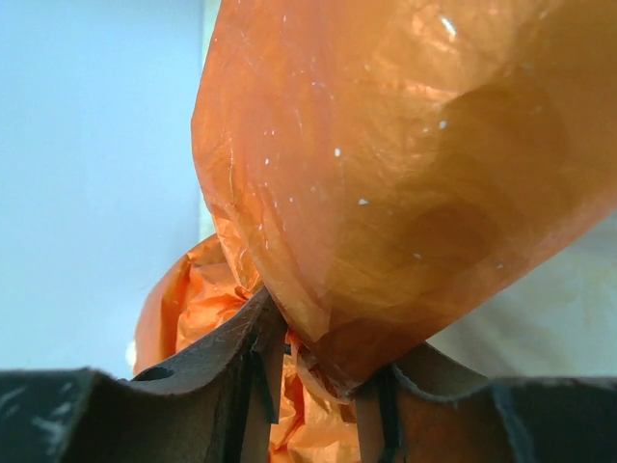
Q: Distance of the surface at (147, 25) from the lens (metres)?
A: 0.376 metres.
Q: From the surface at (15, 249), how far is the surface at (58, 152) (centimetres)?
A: 9.2 centimetres.
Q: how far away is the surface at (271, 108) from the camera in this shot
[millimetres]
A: 96 millimetres.
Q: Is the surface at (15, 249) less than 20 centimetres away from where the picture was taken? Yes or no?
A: No.
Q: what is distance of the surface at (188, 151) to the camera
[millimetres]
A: 428 millimetres.
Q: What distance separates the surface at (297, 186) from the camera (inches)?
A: 3.5 inches.
